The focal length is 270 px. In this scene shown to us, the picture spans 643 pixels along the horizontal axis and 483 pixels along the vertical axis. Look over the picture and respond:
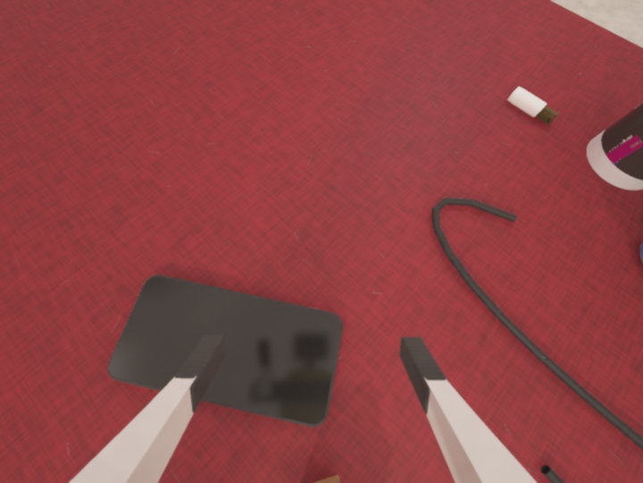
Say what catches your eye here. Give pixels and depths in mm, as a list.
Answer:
- plug (532,105): 280 mm
- phone (260,348): 194 mm

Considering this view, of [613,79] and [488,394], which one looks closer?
[488,394]

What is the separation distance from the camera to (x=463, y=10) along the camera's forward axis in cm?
34.8

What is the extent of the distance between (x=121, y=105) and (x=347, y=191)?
244mm

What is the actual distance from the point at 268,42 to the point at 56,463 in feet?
1.341

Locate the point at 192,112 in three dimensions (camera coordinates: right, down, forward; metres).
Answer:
(-0.130, -0.130, 0.276)

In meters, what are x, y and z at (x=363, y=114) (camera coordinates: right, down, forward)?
(0.044, -0.130, 0.283)

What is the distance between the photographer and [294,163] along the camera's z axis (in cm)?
25.9

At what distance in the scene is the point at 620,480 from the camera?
18.2 cm

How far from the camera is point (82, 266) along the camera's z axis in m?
0.218

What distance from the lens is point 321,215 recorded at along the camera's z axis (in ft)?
0.792

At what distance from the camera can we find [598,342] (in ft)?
0.695

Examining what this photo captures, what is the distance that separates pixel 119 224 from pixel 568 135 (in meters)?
0.438

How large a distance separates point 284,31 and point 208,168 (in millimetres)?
200

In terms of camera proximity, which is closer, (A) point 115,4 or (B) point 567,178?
(B) point 567,178

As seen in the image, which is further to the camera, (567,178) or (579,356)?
(567,178)

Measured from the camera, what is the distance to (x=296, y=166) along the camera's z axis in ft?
0.846

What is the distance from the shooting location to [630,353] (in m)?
0.210
